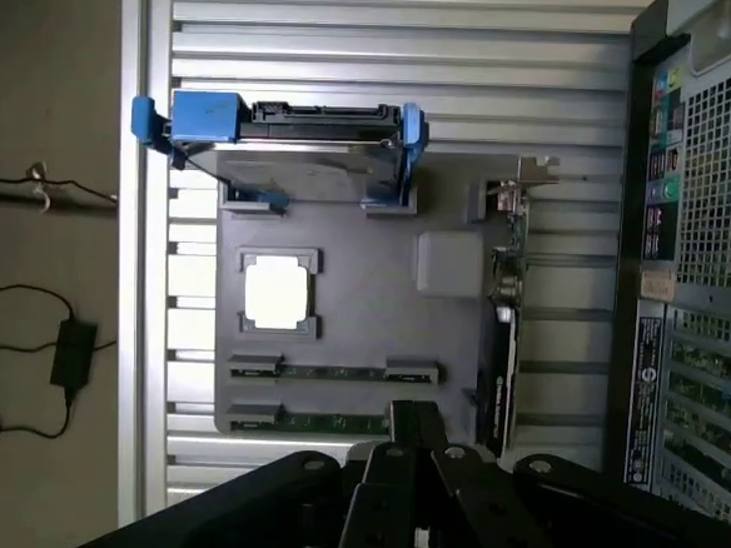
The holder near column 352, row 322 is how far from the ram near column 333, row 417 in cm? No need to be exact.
7 cm
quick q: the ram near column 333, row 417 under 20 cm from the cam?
no
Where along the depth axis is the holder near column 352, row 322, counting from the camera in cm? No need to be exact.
35 cm
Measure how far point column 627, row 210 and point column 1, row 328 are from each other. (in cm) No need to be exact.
147 cm
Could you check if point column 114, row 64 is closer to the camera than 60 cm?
no
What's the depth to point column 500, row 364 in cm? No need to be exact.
28 cm
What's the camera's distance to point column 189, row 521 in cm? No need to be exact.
8 cm
